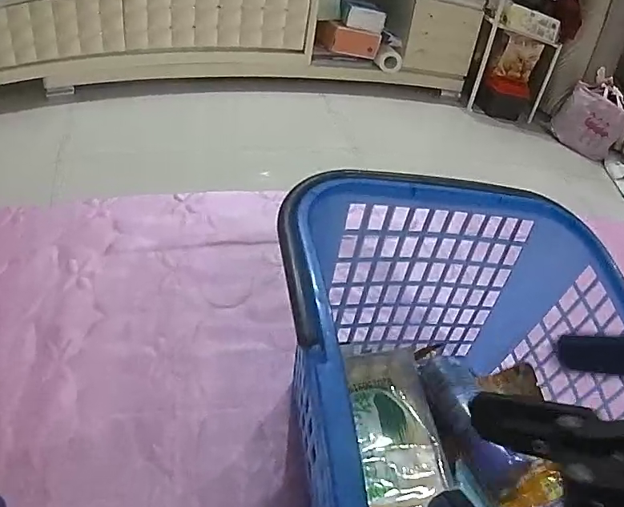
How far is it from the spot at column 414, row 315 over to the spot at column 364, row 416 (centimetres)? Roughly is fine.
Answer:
8cm
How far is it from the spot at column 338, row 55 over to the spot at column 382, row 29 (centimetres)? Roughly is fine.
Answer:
18cm
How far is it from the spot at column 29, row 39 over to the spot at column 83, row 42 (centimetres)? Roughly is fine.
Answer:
16cm
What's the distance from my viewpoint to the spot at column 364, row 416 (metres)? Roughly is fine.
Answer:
0.23m
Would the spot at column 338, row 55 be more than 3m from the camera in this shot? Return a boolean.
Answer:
false
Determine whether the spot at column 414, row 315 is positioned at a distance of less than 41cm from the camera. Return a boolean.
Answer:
true
